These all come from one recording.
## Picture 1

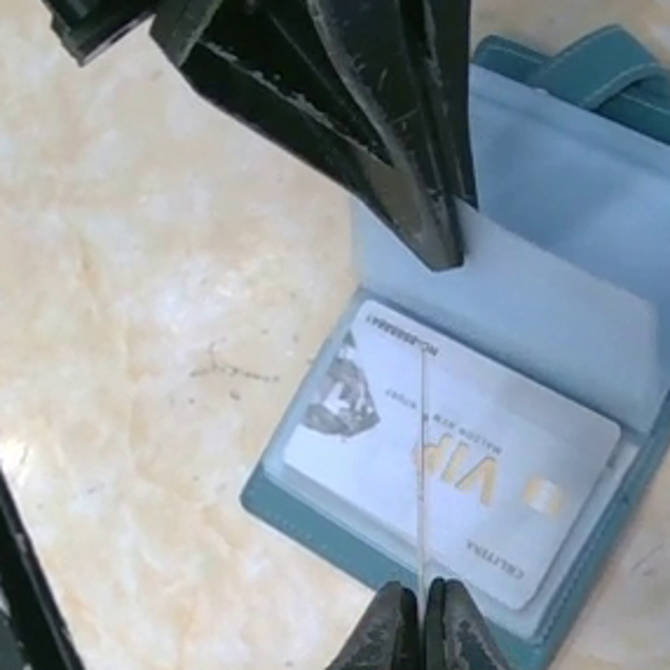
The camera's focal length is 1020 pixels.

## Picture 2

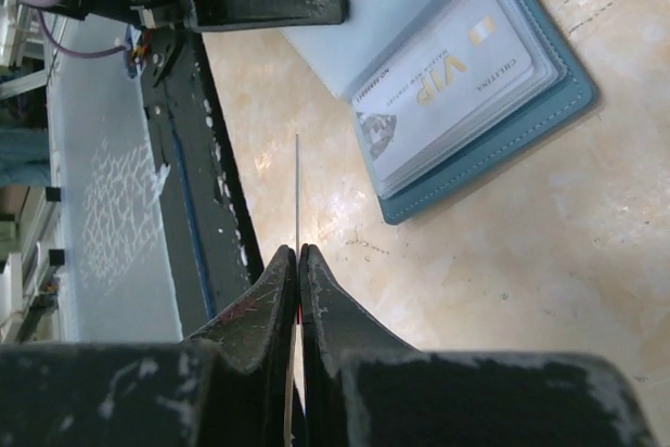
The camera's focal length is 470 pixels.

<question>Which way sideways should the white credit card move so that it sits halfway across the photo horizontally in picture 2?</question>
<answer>Left.</answer>
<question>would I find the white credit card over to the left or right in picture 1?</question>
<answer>Right.</answer>
